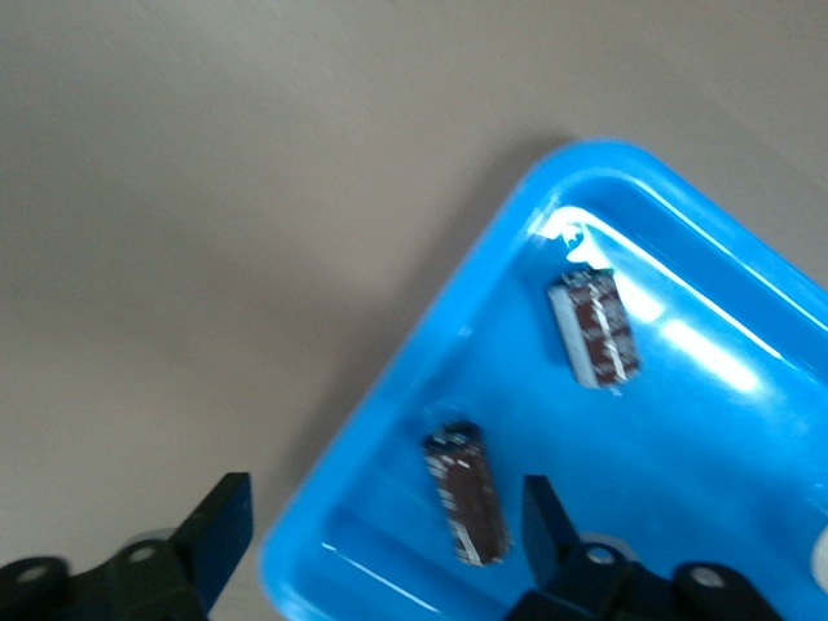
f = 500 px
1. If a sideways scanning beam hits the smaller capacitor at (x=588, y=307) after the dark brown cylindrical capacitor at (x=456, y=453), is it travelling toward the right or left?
right
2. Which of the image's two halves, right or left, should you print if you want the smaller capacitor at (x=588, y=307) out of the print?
left
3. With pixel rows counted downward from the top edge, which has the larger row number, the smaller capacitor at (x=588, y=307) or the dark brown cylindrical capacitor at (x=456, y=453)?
the dark brown cylindrical capacitor
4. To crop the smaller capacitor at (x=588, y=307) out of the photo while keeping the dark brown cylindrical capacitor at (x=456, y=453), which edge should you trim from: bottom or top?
top
